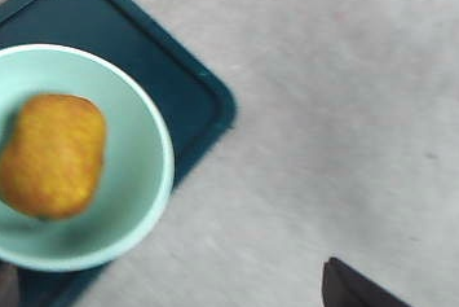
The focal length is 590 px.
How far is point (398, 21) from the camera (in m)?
0.512
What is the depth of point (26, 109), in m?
0.324
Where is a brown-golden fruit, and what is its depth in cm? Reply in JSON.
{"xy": [51, 157], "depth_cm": 30.4}
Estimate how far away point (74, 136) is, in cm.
31.4
